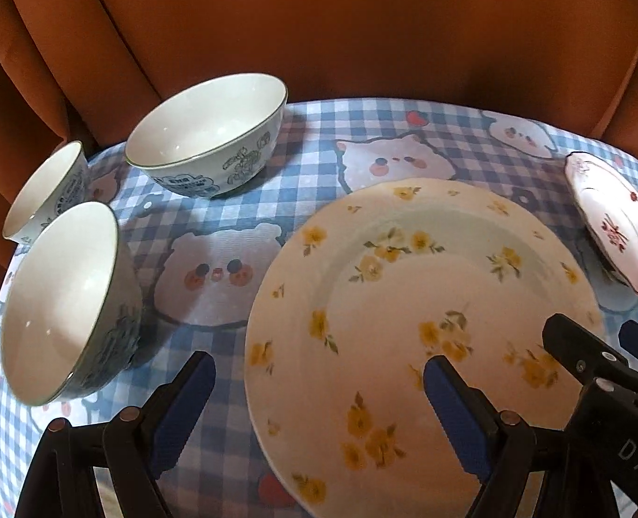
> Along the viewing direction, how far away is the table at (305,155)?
9.5 in.
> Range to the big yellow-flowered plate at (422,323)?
Somewhere near 5.9 in.
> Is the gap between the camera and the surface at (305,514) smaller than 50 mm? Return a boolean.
false
